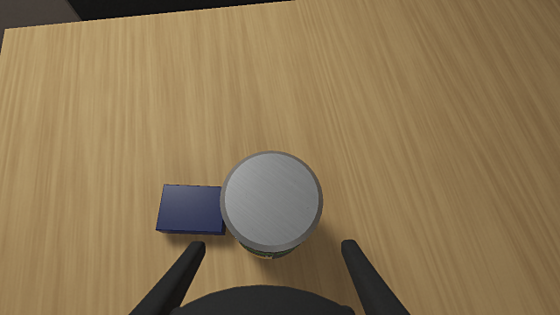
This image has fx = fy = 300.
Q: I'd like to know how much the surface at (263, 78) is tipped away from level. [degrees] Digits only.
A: 0
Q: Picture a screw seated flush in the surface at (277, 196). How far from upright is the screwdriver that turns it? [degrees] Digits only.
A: 0
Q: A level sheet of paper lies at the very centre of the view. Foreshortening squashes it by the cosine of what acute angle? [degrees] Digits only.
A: 22
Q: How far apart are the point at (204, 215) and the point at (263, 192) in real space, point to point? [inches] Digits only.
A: 4
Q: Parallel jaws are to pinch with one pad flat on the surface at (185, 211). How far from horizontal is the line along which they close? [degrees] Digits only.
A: 90
